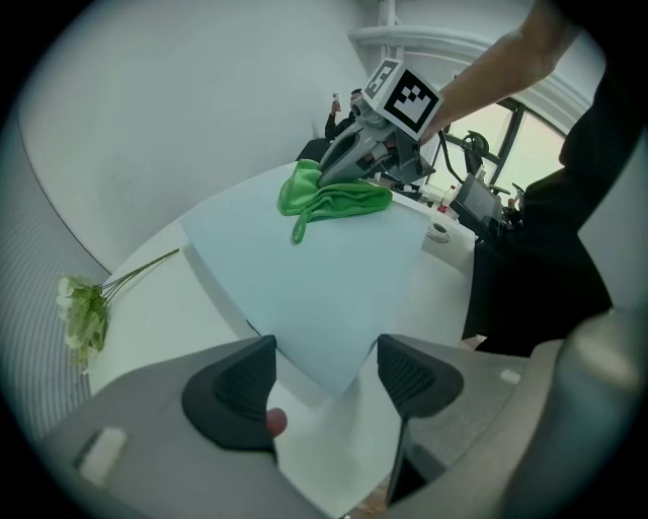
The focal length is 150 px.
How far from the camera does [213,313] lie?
6.34 inches

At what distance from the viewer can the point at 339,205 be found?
193 mm

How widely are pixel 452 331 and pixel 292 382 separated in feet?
0.630

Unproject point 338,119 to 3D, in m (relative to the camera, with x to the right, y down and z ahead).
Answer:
(0.167, -1.588, 1.343)

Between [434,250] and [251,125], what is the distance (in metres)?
1.452

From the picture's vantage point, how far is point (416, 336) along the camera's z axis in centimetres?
14.6

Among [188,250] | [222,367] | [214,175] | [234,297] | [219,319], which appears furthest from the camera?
[214,175]

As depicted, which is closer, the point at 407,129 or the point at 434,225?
the point at 407,129

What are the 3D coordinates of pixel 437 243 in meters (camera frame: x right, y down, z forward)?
(0.212, -0.031, 0.244)

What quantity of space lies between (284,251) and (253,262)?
0.032 metres

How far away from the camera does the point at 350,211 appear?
18.8 cm

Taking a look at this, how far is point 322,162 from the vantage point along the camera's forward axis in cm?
21.7

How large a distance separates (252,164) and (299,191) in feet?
4.293

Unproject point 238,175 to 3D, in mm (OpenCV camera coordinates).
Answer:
(-710, -706, 1078)

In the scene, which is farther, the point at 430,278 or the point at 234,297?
the point at 430,278

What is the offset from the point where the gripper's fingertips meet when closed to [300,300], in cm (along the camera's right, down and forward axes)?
(-2.7, -2.1, 1.0)

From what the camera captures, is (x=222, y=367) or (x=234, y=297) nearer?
(x=222, y=367)

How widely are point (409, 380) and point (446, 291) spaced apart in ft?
0.607

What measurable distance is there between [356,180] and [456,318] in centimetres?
23.4

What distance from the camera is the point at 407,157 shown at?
0.152 meters

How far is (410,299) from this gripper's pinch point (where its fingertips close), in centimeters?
12.2

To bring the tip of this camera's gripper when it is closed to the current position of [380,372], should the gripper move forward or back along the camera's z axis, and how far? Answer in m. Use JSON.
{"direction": "back", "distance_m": 0.032}

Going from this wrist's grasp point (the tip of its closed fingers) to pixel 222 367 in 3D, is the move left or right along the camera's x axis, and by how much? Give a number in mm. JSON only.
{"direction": "left", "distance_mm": 47}

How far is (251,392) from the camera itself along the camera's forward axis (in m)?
0.056

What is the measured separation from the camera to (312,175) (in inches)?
8.22

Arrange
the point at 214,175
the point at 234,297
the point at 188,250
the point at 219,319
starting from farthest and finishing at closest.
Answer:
the point at 214,175, the point at 188,250, the point at 219,319, the point at 234,297

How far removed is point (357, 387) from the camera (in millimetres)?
115
